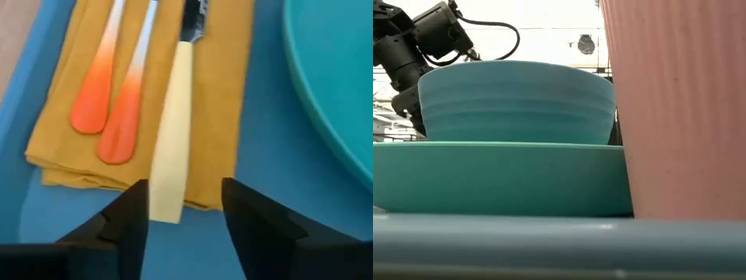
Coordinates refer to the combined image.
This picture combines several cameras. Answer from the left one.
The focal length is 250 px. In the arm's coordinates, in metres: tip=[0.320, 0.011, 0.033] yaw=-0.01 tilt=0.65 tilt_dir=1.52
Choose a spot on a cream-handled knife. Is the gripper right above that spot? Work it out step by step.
Cream-handled knife: at (172, 148)
Where the gripper would land: (177, 192)
Error right in the image ≈ -0.002 m
Error up in the image ≈ 0.024 m
Image right, in the arm's axes = (cos(yaw), sin(yaw)) = (cos(-0.01), sin(-0.01)) = (1.000, -0.010)
Image up, in the arm's axes = (-sin(yaw), cos(yaw)) = (0.010, 1.000)
Move = error right × image right + error up × image up = -0.002 × (1.000, -0.010) + 0.024 × (0.010, 1.000) = (-0.002, 0.024) m
New position = tip + move = (0.320, 0.011) + (-0.002, 0.024) = (0.318, 0.035) m
Distance to move = √((-0.002)² + 0.024²) = 0.024 m
Lined up (within 0.02 m)? 0.024 ≥ 0.02, so no
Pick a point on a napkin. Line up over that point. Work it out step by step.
Napkin: at (228, 117)
Where the gripper would land: (177, 192)
Error right in the image ≈ 0.031 m
Error up in the image ≈ 0.043 m
Image right, in the arm's axes = (cos(yaw), sin(yaw)) = (cos(-0.01), sin(-0.01)) = (1.000, -0.010)
Image up, in the arm's axes = (-sin(yaw), cos(yaw)) = (0.010, 1.000)
Move = error right × image right + error up × image up = 0.031 × (1.000, -0.010) + 0.043 × (0.010, 1.000) = (0.031, 0.043) m
New position = tip + move = (0.320, 0.011) + (0.031, 0.043) = (0.351, 0.054) m
Distance to move = √(0.031² + 0.043²) = 0.053 m
Lined up before moving (within 0.02 m)? 0.053 ≥ 0.02, so no
